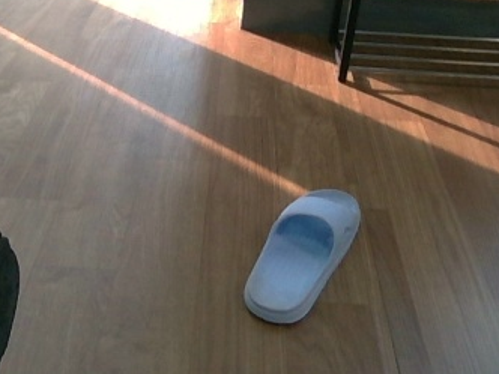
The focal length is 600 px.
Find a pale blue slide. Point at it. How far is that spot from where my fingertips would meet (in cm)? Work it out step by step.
Where the fingertips would meet: pixel (255, 259), depth ≈ 10.2 cm
Pale blue slide: pixel (311, 236), depth ≈ 74.9 cm
Ahead = object depth - fingertip depth = 74.9 - 10.2 = 64.7 cm
Right of the fingertips ≈ 12.8 cm
Down from the fingertips ≈ 10.7 cm
Distance = √(ahead² + right² + down²) = √(64.7² + 12.8² + 10.7²) = 66.8 cm
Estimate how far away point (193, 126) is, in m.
1.02
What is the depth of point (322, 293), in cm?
73.9
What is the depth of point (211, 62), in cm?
122.0
